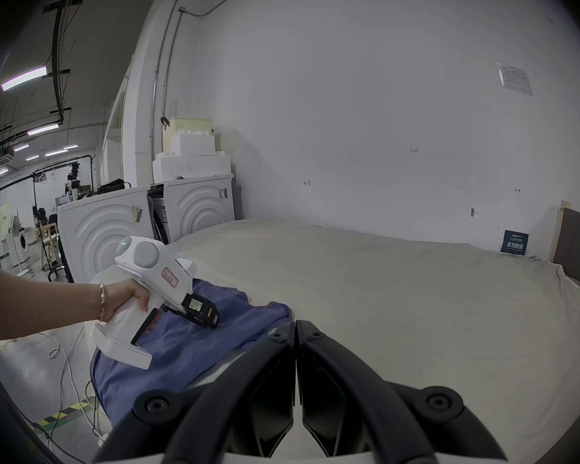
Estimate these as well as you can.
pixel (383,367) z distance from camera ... 10.4 inches
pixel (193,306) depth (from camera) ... 12.8 inches
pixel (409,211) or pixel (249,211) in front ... pixel (409,211)
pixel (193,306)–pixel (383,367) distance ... 14.1 inches
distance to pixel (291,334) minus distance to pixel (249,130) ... -52.2 inches
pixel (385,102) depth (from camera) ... 33.1 inches
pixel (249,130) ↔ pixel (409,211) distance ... 50.2 inches
